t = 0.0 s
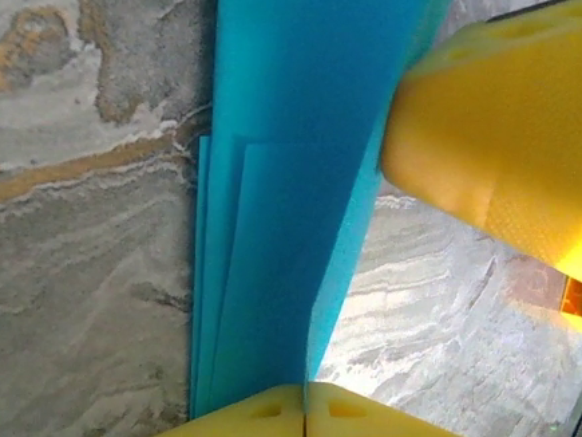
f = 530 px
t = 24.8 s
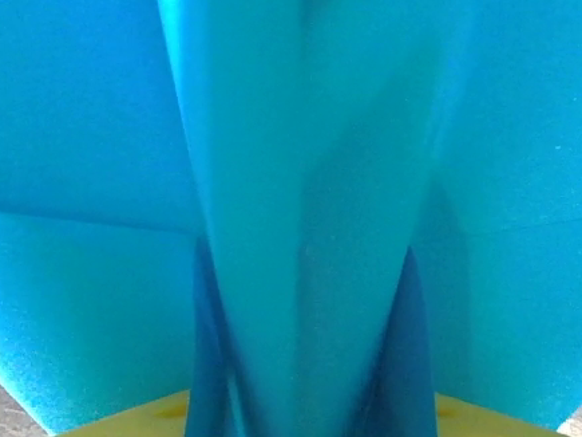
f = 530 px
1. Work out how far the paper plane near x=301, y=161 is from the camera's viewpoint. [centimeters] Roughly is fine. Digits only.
7
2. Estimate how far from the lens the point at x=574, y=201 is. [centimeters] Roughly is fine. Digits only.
8
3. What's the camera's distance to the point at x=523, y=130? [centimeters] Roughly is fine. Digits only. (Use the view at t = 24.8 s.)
7
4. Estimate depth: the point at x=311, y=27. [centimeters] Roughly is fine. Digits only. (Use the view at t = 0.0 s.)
7
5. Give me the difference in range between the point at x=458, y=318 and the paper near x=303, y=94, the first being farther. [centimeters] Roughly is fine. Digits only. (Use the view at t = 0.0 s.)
9
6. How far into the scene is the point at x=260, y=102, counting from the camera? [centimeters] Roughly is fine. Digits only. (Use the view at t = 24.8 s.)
7
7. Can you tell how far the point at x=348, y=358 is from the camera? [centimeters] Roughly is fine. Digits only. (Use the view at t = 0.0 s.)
12
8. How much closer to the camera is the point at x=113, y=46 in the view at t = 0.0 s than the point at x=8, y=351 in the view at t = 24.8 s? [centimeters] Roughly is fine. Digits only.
2
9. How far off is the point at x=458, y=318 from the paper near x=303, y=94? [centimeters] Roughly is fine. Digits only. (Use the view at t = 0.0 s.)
12
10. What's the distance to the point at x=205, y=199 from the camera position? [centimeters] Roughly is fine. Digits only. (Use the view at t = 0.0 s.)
7
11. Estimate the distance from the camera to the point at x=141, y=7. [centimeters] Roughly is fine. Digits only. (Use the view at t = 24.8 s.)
7
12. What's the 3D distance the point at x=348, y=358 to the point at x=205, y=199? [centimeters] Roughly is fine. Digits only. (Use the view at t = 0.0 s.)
6
